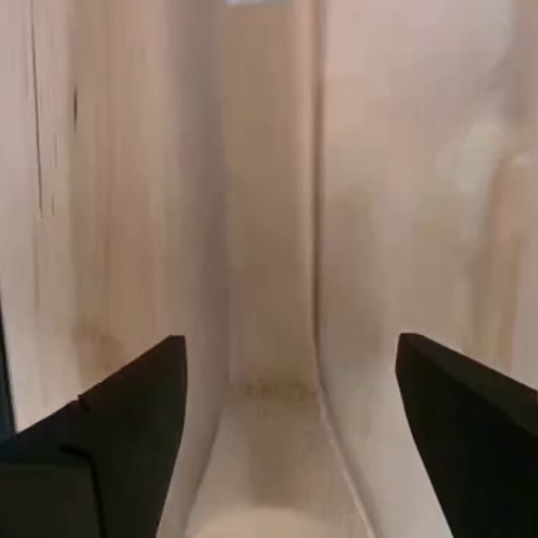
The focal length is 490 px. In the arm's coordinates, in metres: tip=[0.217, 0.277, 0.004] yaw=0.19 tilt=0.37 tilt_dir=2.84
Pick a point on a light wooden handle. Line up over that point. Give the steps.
Light wooden handle: pixel (268, 269)
Where the gripper would land: (314, 334)
Error right in the image ≈ -0.012 m
Error up in the image ≈ 0.016 m
Image right, in the arm's axes = (cos(yaw), sin(yaw)) = (cos(0.19), sin(0.19)) = (0.982, 0.189)
Image up, in the arm's axes = (-sin(yaw), cos(yaw)) = (-0.189, 0.982)
Move = error right × image right + error up × image up = -0.012 × (0.982, 0.189) + 0.016 × (-0.189, 0.982) = (-0.015, 0.013) m
Target = tip + move = (0.217, 0.277) + (-0.015, 0.013) = (0.202, 0.290) m
Length of the move = √((-0.015)² + 0.013²) = 0.01985 m
Lined up already (within 0.02 m)? 0.01985 < 0.02, so yes
